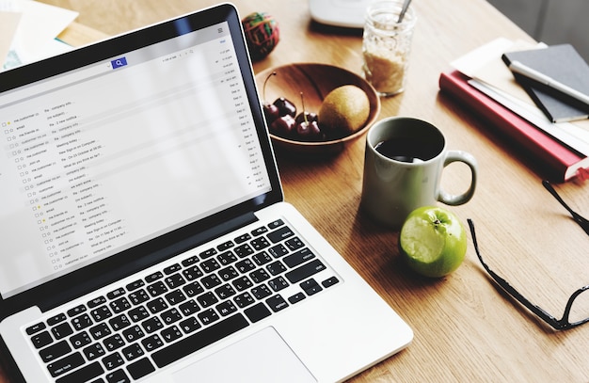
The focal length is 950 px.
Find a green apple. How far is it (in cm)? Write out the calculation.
Location: (433, 241)
Opposite edges: (420, 207), (446, 274)
Apparent size = √((446 - 420)² + (274 - 207)²) = 72 px
Physical size ≈ 6.8 cm
Distance = focal length · physical size / apparent size = 950 · 6.8 / 72 = 89.7 cm
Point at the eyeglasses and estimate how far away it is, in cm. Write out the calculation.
Location: (523, 299)
Opposite edges: (542, 183), (553, 327)
Apparent size = √((553 - 542)² + (327 - 183)²) = 144 px
Physical size ≈ 13.5 cm
Distance = focal length · physical size / apparent size = 950 · 13.5 / 144 = 89.1 cm
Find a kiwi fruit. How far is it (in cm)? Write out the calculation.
Location: (344, 109)
Opposite edges: (322, 126), (365, 94)
Apparent size = √((365 - 322)² + (126 - 94)²) = 54 px
Physical size ≈ 5.9 cm
Distance = focal length · physical size / apparent size = 950 · 5.9 / 54 = 103.8 cm
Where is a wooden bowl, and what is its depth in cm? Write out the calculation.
Location: (313, 100)
Opposite edges: (258, 73), (369, 126)
Apparent size = √((369 - 258)² + (126 - 73)²) = 123 px
Physical size ≈ 14.5 cm
Distance = focal length · physical size / apparent size = 950 · 14.5 / 123 = 112.0 cm
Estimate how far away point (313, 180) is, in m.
1.038
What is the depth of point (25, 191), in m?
0.861
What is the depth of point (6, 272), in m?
0.864
